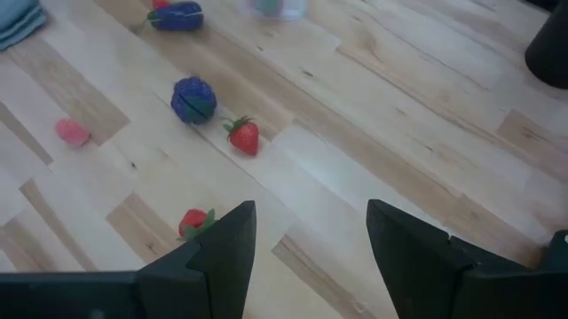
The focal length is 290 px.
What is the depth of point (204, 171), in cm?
32.2
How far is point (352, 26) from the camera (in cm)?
40.0
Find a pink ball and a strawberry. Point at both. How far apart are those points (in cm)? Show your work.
Pink ball: at (74, 134), depth ≈ 31.8 cm
Strawberry: at (243, 128), depth ≈ 30.7 cm
Offset in the image plane ≈ 19.1 cm
Depth offset = 31.8 − 30.7 = 1.1 cm
Total distance = √(offset in the image plane² + depth offset²) = √(19.1² + 1.1²) = 19.1 cm
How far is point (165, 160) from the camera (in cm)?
32.6
